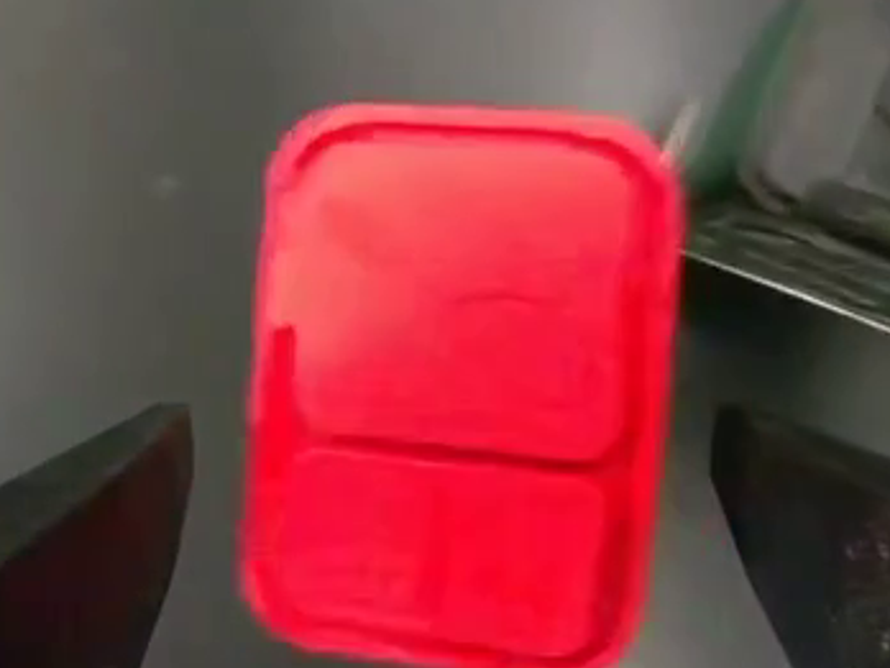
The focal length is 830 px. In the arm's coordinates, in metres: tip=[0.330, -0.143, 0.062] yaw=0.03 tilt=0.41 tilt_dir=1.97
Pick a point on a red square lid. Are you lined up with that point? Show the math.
Red square lid: at (466, 387)
Where the gripper would land: (457, 437)
Error right in the picture ≈ 0.002 m
Error up in the picture ≈ 0.007 m
Picture right, in the arm's axes = (cos(yaw), sin(yaw)) = (cos(0.03), sin(0.03)) = (1.000, 0.030)
Picture up, in the arm's axes = (-sin(yaw), cos(yaw)) = (-0.030, 1.000)
Move = error right × picture right + error up × picture up = 0.002 × (1.000, 0.030) + 0.007 × (-0.030, 1.000) = (0.002, 0.007) m
Target = tip + move = (0.330, -0.143) + (0.002, 0.007) = (0.332, -0.136) m
Distance to move = √(0.002² + 0.007²) = 0.007 m
Lined up (within 0.02 m)? 0.007 < 0.02, so yes
